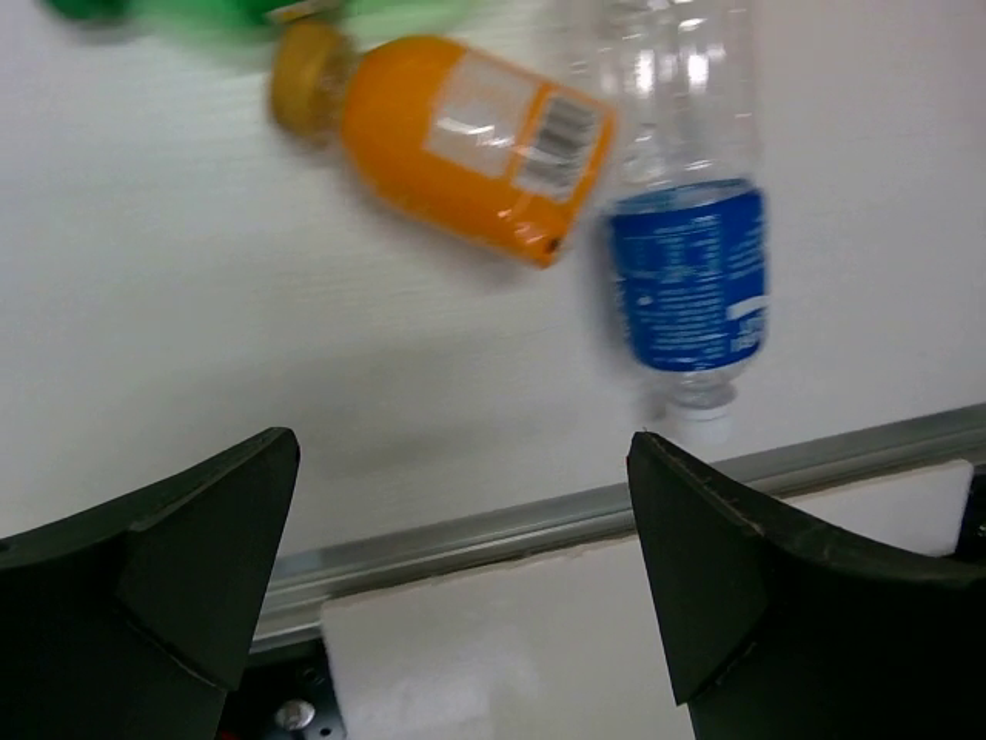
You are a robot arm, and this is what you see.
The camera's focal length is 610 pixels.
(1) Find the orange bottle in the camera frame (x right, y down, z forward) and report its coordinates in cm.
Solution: 0.2, -7.2, 19.3
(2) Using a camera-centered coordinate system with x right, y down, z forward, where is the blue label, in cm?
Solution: 8.0, -4.2, 23.3
